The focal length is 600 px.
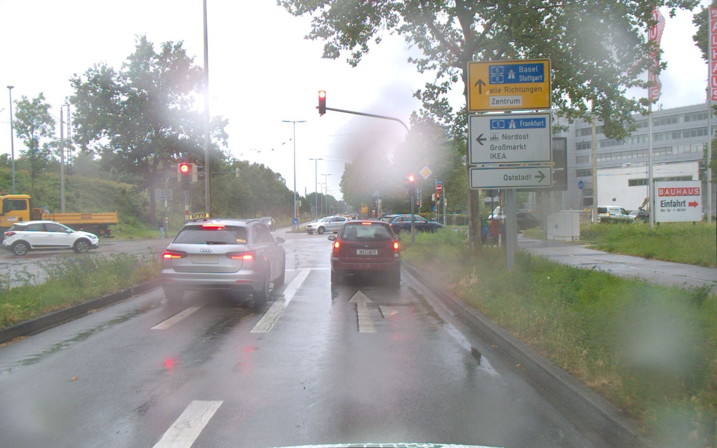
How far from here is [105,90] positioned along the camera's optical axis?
67090 millimetres

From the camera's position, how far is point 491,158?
14.4 meters

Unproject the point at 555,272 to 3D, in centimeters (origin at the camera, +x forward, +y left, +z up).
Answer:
(1393, -441, -115)

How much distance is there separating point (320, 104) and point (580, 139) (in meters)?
11.0

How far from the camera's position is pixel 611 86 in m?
14.1

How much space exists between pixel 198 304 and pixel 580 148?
9237 mm

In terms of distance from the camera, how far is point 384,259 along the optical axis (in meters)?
13.8

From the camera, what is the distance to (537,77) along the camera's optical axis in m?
14.3

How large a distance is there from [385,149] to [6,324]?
358 inches

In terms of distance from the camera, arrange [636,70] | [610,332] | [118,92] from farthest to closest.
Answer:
[118,92], [636,70], [610,332]

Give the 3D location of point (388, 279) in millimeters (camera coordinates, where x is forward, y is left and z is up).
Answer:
(14783, -600, -1377)

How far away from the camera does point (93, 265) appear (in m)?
11.5

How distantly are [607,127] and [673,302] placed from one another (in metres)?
6.28

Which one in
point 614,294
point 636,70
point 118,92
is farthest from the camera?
point 118,92

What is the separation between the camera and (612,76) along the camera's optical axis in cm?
1377

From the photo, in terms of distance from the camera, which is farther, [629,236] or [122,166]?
[122,166]

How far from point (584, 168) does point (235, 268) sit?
8491mm

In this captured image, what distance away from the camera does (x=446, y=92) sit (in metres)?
14.5

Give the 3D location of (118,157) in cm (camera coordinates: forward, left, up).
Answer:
(7012, 2864, 693)

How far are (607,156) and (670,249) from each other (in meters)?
7.81

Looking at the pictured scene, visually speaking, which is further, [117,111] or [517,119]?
[117,111]

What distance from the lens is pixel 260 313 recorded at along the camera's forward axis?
33.8 ft

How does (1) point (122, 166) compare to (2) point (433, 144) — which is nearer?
(2) point (433, 144)
